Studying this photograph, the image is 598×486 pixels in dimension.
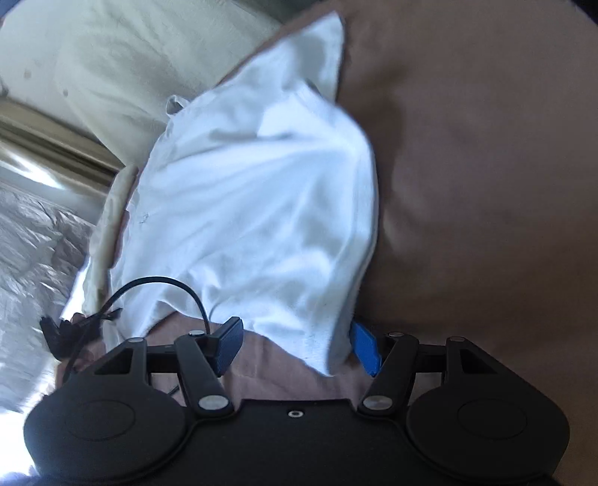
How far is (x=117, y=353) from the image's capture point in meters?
0.08

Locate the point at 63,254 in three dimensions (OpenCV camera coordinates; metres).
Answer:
(-1.147, -0.032, 1.040)

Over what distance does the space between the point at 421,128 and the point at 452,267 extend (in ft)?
0.38

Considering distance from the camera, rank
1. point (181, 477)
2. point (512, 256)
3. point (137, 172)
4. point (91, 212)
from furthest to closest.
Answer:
1. point (91, 212)
2. point (137, 172)
3. point (512, 256)
4. point (181, 477)

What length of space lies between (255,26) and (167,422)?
2.767ft

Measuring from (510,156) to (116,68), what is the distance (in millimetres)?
991

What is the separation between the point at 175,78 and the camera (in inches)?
26.48

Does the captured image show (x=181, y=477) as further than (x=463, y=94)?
No

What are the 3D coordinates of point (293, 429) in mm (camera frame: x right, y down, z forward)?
(0, 35, 51)

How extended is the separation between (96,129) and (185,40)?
1.856 ft

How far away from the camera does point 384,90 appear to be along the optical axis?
0.727 ft

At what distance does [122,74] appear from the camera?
61.2 centimetres

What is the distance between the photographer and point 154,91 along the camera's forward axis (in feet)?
2.23

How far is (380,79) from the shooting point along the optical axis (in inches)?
9.00

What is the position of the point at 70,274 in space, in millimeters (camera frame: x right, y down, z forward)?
(-1091, 68, 1042)

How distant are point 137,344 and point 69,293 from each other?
4.477ft

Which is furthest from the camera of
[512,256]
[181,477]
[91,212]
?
[91,212]

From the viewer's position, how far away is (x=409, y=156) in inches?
7.36

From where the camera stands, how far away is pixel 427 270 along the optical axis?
0.505ft

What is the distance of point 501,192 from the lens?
137 millimetres

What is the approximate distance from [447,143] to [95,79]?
104.5cm

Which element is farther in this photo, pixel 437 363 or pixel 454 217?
pixel 454 217

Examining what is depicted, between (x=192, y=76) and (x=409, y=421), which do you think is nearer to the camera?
(x=409, y=421)
